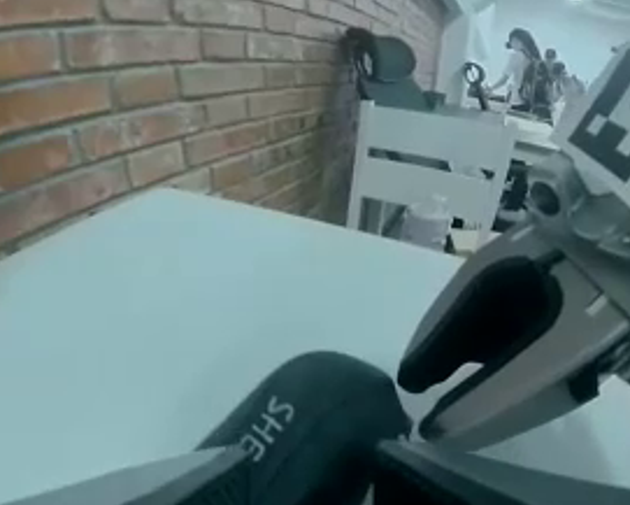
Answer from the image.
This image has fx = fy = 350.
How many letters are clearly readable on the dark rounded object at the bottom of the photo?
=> Three
Which one's nearer, the case at (291, 457) or the point at (138, 22)?
=> case at (291, 457)
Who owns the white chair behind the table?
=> The photo can't show who owns the chair.
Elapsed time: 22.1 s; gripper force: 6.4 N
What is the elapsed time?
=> 22.1 s
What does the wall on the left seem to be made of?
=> Reddish-brown bricks
